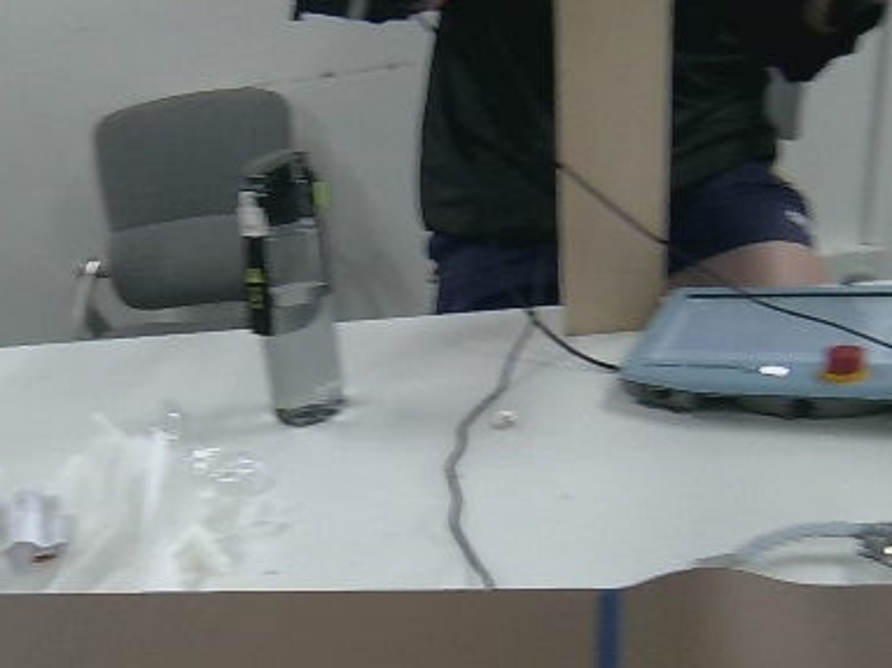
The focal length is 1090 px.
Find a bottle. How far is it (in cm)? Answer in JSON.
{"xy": [302, 300], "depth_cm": 96.5}
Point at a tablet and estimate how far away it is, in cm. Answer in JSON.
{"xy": [839, 353], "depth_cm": 84.6}
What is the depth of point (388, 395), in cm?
105.3
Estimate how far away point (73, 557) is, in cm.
80.9
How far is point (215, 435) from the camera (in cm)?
103.2
